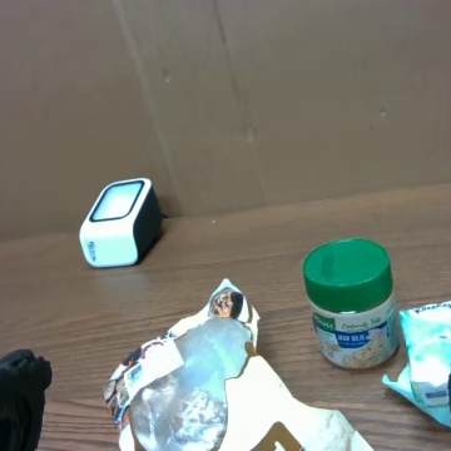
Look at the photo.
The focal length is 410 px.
(1) If the robot kept only the right half of the image, would the green lid still be visible?
Solution: Yes.
(2) To centre the green lid in the photo, should the green lid be slid left or right, as seen from the camera?
Solution: Left.
